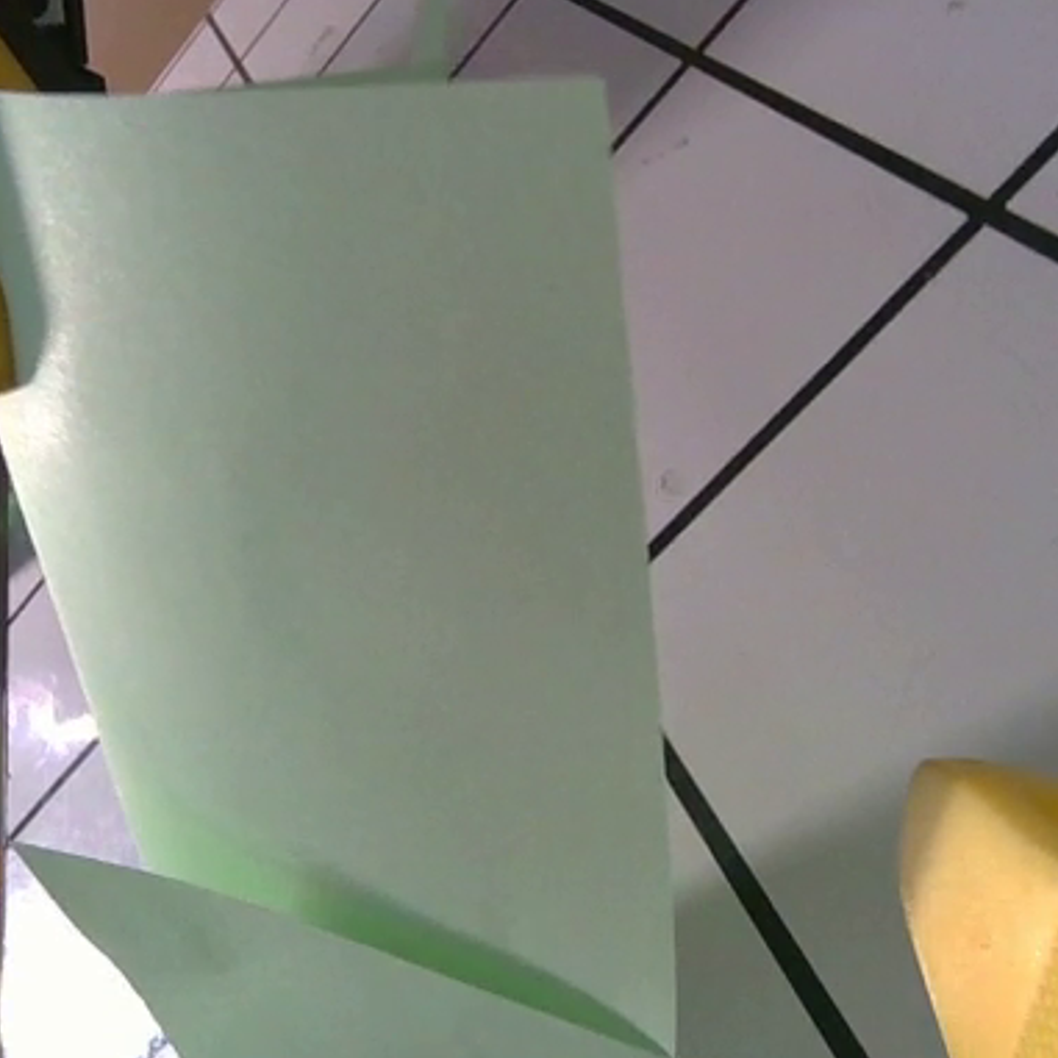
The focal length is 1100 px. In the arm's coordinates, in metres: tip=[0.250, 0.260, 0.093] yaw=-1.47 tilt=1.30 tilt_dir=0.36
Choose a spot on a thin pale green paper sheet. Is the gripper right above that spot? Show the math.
Thin pale green paper sheet: at (317, 440)
Going straight down, the gripper lands at: (889, 1017)
Error right in the image ≈ 0.007 m, ignoring height (the point only appears left of the landing spot because of the viewpoint)
Error up in the image ≈ 0.024 m
Image right, in the arm's axes = (cos(yaw), sin(yaw)) = (cos(-1.47), sin(-1.47)) = (0.101, -0.995)
Image up, in the arm's axes = (-sin(yaw), cos(yaw)) = (0.995, 0.101)
Move = error right × image right + error up × image up = 0.007 × (0.101, -0.995) + 0.024 × (0.995, 0.101) = (0.025, -0.005) m
Goal = tip + move = (0.250, 0.260) + (0.025, -0.005) = (0.275, 0.255) m
Length of the move = √(0.025² + (-0.005)²) = 0.025 m
Lined up (within 0.02 m)? 0.025 ≥ 0.02, so no
